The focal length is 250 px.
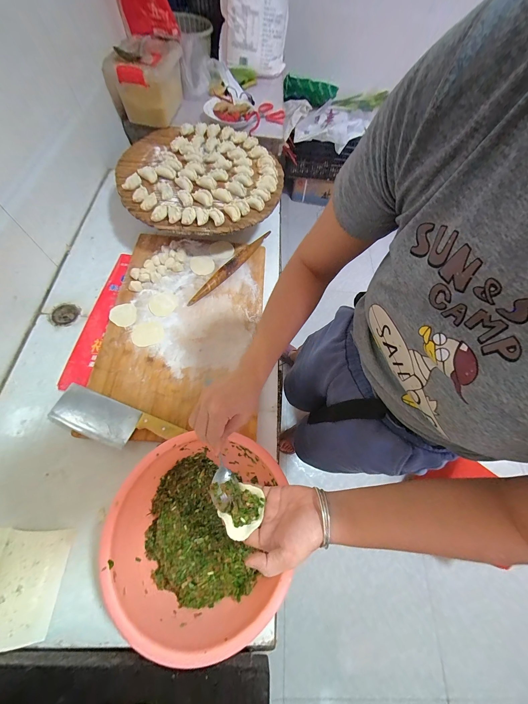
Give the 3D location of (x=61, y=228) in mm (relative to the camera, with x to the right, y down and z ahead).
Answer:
(-873, -532, 1071)

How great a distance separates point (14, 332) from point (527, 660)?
219.8 cm

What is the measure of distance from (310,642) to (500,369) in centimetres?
144.6

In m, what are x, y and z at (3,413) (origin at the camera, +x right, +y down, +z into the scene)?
(-0.550, 0.130, 0.525)

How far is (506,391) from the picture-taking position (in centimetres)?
18.5

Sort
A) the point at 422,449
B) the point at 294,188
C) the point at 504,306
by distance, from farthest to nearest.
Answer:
the point at 294,188, the point at 422,449, the point at 504,306

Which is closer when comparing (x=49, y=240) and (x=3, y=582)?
(x=3, y=582)

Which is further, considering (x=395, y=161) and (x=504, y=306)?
(x=395, y=161)

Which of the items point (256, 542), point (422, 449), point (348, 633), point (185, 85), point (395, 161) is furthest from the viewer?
point (348, 633)

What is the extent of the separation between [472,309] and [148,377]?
0.562m

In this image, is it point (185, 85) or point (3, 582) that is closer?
point (3, 582)

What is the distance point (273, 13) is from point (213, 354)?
1346mm

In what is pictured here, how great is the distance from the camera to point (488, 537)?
25.5 centimetres

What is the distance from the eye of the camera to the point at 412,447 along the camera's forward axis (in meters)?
0.388

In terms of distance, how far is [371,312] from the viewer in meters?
0.298

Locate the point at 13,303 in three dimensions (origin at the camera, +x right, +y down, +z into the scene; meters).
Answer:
(-0.593, -0.114, 0.588)

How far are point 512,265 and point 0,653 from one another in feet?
2.506

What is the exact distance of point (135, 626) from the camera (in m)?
0.344

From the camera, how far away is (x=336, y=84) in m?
1.461

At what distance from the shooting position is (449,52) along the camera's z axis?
0.165 meters

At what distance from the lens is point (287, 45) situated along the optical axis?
108.6 centimetres

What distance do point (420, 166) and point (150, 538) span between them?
2.048ft

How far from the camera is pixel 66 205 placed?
3.330 feet
